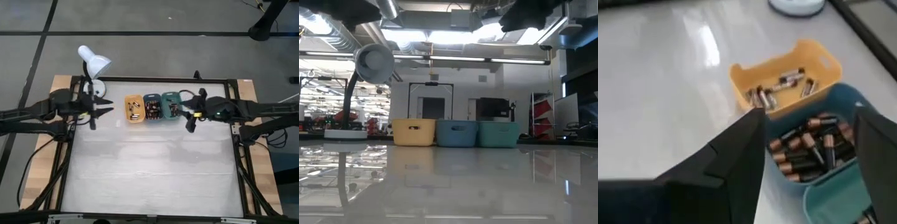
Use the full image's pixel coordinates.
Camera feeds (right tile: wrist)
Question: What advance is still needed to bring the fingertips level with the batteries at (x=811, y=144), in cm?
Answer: 22.6cm.

